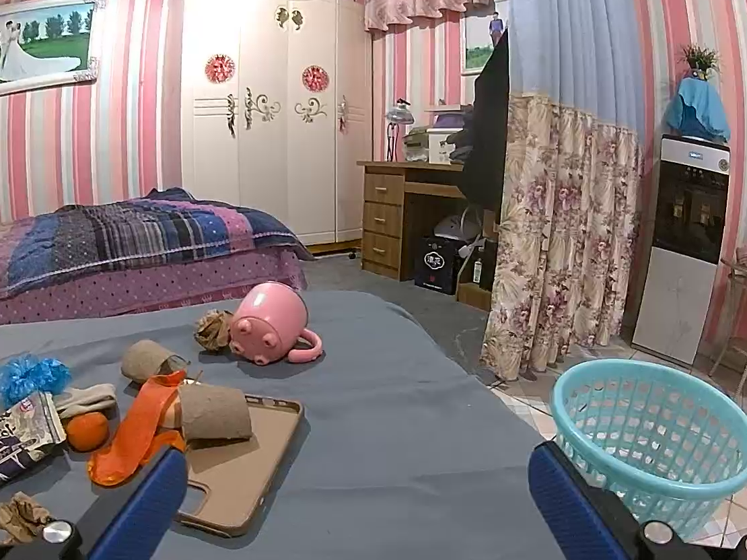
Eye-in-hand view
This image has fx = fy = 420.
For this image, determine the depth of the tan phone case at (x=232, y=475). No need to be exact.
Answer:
0.28 metres, roughly.
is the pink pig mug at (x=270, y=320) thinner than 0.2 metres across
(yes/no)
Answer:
Yes
